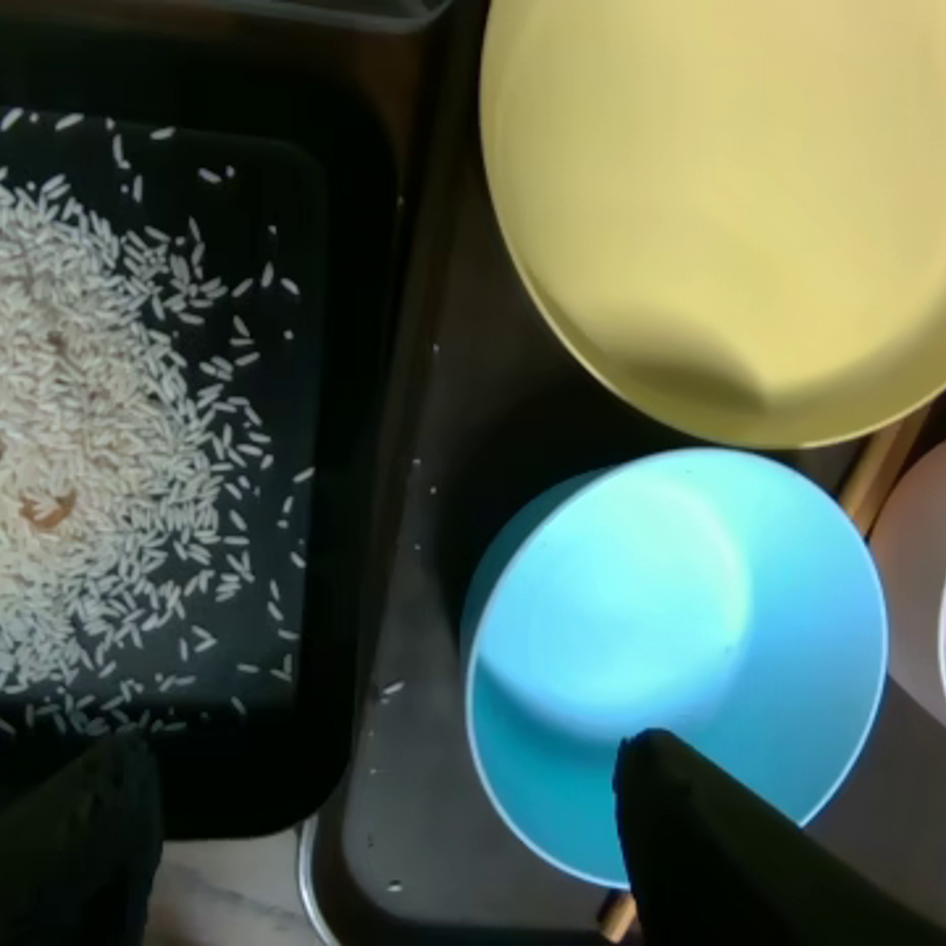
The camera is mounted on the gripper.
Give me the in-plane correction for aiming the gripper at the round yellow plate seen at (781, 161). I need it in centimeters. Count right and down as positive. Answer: +11.9, -4.5
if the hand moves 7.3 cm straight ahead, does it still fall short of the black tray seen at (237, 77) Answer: Yes
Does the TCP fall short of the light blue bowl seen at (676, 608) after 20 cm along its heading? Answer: No
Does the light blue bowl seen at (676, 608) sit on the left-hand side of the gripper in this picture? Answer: No
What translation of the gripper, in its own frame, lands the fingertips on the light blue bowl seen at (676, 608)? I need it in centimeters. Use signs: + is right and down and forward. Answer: +9.3, +8.5, +15.3
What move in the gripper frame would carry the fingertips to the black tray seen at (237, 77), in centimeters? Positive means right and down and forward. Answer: -3.7, -6.8, +17.2
